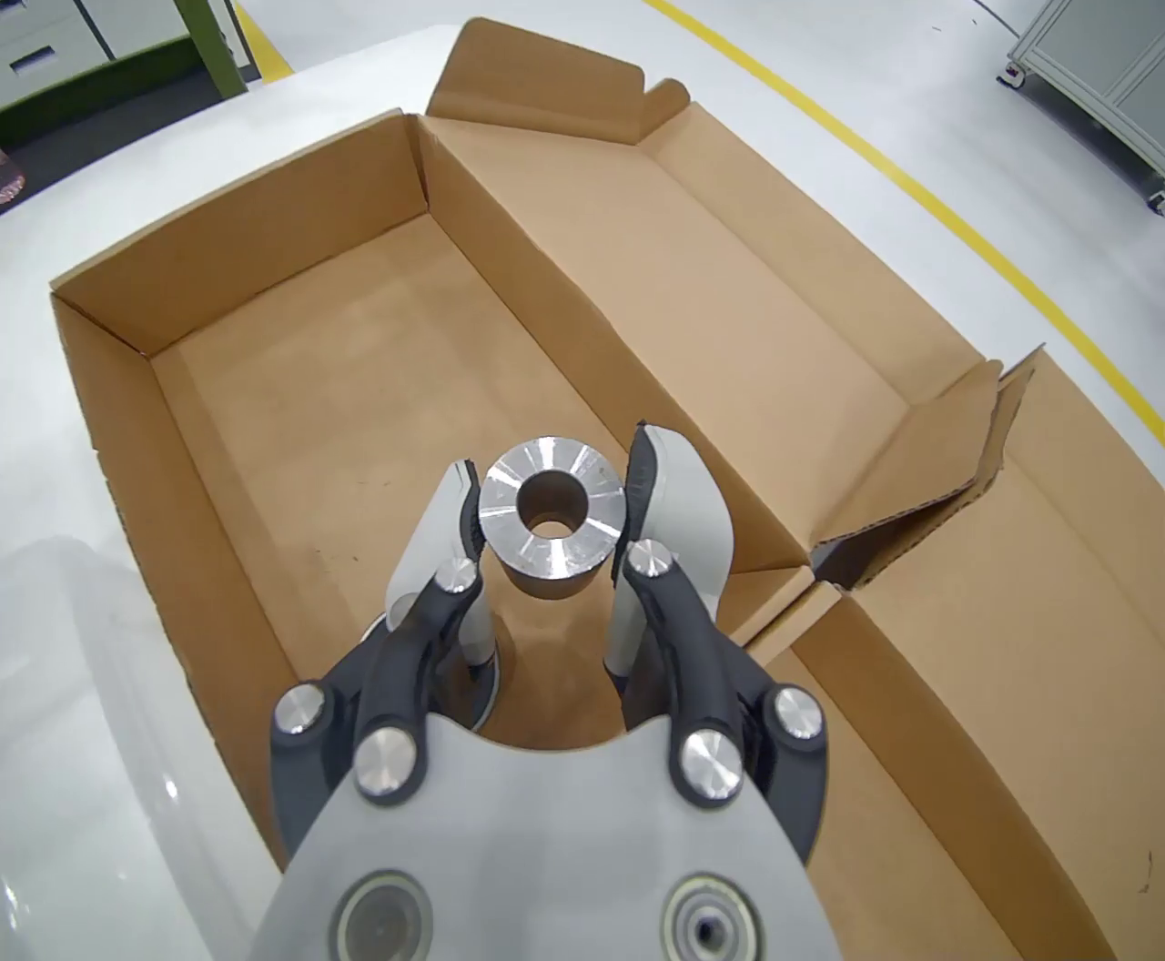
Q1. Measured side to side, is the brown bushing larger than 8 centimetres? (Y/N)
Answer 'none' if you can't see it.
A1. none

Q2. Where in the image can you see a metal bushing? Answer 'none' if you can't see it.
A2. (598, 501)

